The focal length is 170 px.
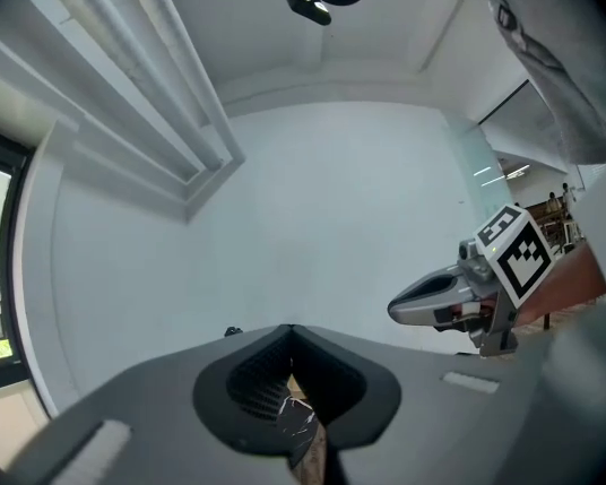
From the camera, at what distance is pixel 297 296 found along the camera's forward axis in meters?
1.133

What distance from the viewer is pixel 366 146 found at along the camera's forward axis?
3.724 ft

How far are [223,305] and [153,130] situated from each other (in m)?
1.261

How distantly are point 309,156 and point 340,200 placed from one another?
15.58 inches

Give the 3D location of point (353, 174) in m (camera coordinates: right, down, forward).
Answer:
(0.357, -0.474, 1.135)

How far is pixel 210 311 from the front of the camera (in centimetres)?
112.3

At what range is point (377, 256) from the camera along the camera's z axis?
111.4 centimetres

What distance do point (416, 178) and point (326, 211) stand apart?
0.742 meters

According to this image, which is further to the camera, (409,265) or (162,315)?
(409,265)

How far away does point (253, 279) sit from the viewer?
3.744 feet

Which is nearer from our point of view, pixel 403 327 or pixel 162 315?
pixel 162 315

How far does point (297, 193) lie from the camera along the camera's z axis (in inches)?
45.25

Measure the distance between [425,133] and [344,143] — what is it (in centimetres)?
74.2

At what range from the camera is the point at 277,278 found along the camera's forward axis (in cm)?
113.9

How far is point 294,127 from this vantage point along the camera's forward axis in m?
1.165

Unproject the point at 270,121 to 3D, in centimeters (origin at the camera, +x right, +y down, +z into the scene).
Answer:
(-24.2, -96.6, 117.1)

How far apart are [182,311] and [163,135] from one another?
45.76 inches

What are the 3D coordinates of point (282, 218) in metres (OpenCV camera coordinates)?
(-0.142, -0.163, 1.148)

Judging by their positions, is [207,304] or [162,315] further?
[207,304]

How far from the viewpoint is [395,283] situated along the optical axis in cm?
110.0

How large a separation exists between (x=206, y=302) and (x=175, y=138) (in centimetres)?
118.8
